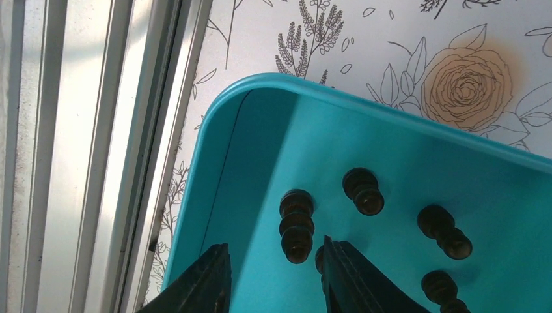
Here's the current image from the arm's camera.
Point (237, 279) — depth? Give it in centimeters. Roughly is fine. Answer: Approx. 16 centimetres.
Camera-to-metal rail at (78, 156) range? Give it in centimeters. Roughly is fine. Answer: Approx. 14 centimetres.
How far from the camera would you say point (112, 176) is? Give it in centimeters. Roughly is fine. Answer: Approx. 14 centimetres.
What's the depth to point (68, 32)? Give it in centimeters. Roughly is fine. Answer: Approx. 13 centimetres.
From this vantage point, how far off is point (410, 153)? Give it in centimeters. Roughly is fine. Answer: Approx. 13 centimetres.
